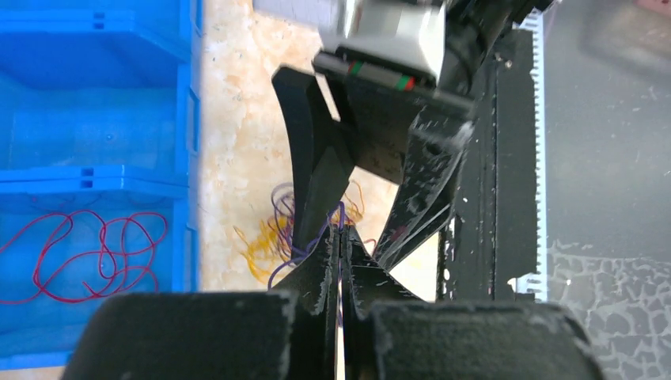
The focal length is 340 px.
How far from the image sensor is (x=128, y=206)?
0.380m

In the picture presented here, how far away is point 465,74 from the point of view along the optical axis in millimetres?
182

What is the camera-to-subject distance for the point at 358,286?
0.082 meters

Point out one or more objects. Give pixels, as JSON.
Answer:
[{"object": "yellow cable", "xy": [257, 249]}]

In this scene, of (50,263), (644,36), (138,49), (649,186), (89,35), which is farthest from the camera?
(644,36)

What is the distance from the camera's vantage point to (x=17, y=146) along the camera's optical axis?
396mm

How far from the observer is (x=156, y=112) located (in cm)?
41.9

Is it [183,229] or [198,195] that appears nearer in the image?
[183,229]

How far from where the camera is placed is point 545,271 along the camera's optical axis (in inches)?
16.28

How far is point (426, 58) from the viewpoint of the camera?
130 mm

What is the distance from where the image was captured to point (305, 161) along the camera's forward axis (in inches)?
7.39

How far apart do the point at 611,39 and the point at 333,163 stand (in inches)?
20.16

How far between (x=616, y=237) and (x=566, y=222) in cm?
6.7

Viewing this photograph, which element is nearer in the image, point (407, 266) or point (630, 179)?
point (407, 266)

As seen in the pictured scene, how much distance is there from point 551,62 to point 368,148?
408 millimetres

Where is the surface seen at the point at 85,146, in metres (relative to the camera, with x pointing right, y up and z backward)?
(-0.307, 0.052, -0.405)

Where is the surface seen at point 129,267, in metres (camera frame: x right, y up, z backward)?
(-0.240, -0.087, -0.384)

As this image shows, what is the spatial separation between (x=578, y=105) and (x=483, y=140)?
0.146 metres
